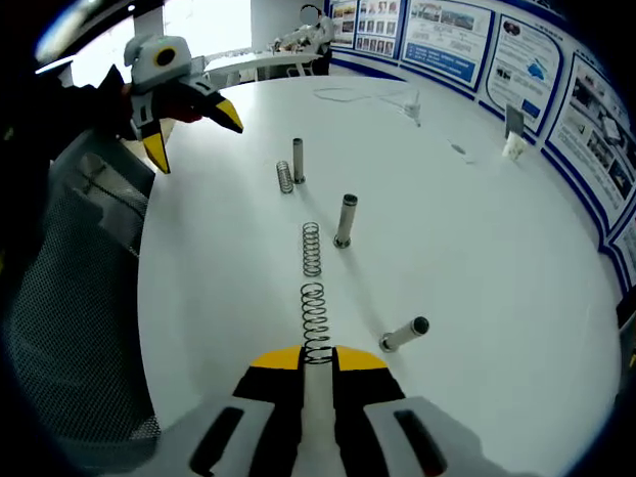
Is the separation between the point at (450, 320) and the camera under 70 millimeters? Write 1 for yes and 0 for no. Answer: 0
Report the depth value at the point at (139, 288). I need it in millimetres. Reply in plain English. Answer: From the viewpoint of this photo, the point at (139, 288) is 167 millimeters away.
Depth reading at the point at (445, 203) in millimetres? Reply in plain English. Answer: In camera coordinates, the point at (445, 203) has a depth of 260 millimeters.
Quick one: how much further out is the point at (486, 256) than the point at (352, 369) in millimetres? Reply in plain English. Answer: The point at (486, 256) sits deeper in the scene than the point at (352, 369), by 131 millimeters.
